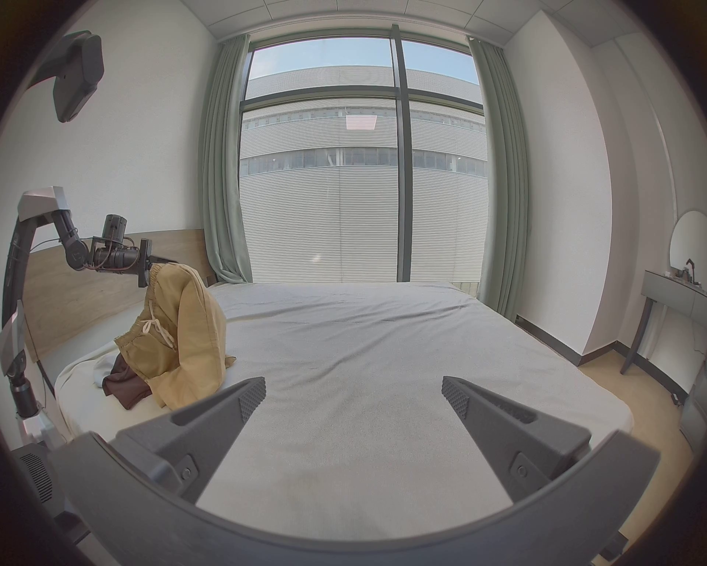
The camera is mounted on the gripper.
The estimated depth of point [330, 116] from the camera is 1.28 m.
Point [341, 336] lies at roughly 0.71 m from the camera.
A straight line from point [341, 336] to point [345, 245] would be 0.99 m long.
The distance between the lens and point [467, 139] is 1.23 m.
The estimated distance from point [456, 222] to point [467, 139] is 0.76 m.
Of point [312, 306] and point [345, 245], the one in front from the camera's view is point [312, 306].
